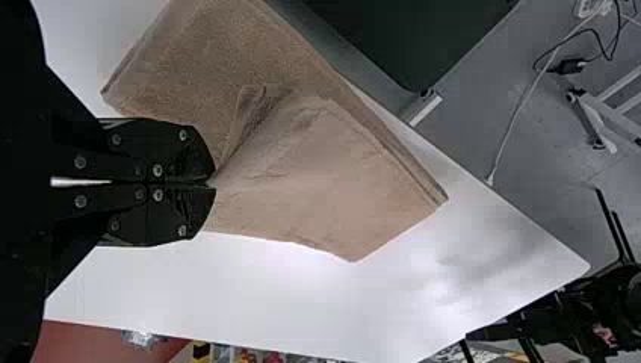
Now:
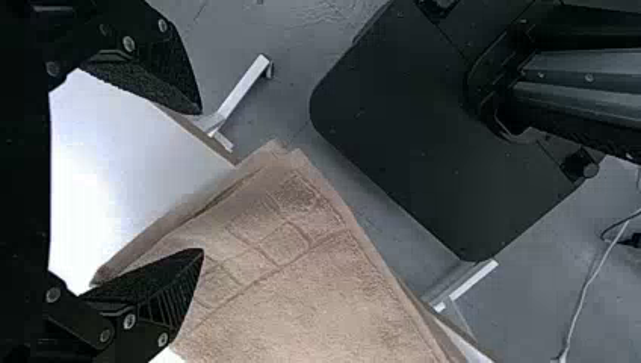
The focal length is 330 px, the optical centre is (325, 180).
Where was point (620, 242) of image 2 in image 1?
[549, 70]
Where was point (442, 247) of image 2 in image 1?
[393, 89]
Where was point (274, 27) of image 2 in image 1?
out of view
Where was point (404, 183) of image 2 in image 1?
[349, 15]
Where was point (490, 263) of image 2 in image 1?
[436, 98]
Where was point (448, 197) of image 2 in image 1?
[392, 27]
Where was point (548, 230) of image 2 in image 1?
[488, 64]
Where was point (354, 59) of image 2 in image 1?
out of view
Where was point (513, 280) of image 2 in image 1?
[455, 115]
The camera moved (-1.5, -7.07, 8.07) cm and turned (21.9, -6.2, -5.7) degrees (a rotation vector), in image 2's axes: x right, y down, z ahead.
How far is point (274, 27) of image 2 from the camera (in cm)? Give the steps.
Match in image 1: out of view, so can't triangulate
Depth by eye: about 94.9 cm
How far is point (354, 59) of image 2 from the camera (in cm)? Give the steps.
Match in image 1: out of view, so can't triangulate
Depth by eye: about 65.5 cm
